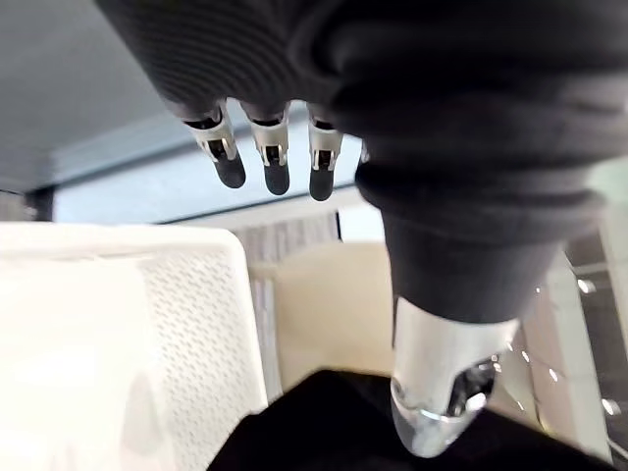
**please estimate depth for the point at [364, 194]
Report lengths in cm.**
7.0 centimetres

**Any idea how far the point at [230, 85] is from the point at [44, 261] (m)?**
0.263 metres

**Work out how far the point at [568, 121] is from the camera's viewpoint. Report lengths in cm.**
4.9 centimetres

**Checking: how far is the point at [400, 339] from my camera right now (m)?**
0.097 metres

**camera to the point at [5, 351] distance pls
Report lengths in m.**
0.224 metres

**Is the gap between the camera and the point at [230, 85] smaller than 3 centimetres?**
No

